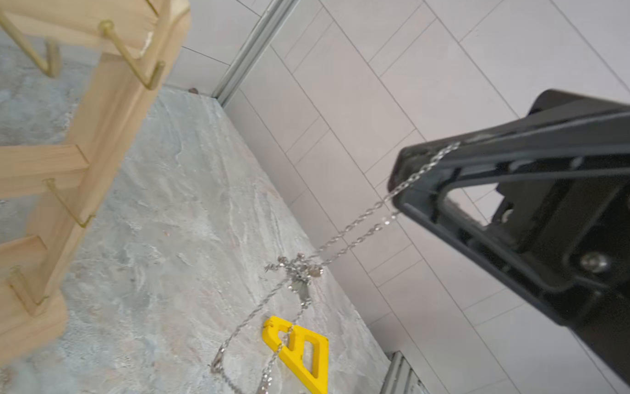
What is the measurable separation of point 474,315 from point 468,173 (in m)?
0.61

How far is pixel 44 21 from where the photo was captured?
0.326ft

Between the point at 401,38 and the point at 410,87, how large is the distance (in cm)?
8.5

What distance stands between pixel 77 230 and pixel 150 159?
30.2cm

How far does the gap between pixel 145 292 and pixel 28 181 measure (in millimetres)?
227

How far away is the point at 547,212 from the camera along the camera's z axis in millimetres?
117

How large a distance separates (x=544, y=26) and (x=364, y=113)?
294 mm

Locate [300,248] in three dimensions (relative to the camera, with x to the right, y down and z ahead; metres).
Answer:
(-0.033, 0.104, 0.629)

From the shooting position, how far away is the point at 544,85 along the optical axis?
53.7cm

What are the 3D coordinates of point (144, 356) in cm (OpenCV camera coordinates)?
(-17.7, 15.4, 29.0)

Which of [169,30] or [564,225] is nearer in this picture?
[564,225]

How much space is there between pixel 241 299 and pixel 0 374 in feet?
0.85

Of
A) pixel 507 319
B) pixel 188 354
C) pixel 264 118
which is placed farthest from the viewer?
pixel 264 118

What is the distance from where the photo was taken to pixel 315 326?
20.32 inches

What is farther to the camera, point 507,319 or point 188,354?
point 507,319

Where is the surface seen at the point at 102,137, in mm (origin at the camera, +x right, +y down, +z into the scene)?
(-113, -29, 159)

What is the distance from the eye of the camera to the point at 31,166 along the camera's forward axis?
0.473ft

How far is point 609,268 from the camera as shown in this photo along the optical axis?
0.349ft

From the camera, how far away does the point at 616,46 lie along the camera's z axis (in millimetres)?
500

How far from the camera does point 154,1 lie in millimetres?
130

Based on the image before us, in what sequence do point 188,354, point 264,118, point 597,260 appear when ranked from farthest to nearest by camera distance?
1. point 264,118
2. point 188,354
3. point 597,260

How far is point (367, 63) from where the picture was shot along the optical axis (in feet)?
2.12

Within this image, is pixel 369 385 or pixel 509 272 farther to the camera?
pixel 369 385
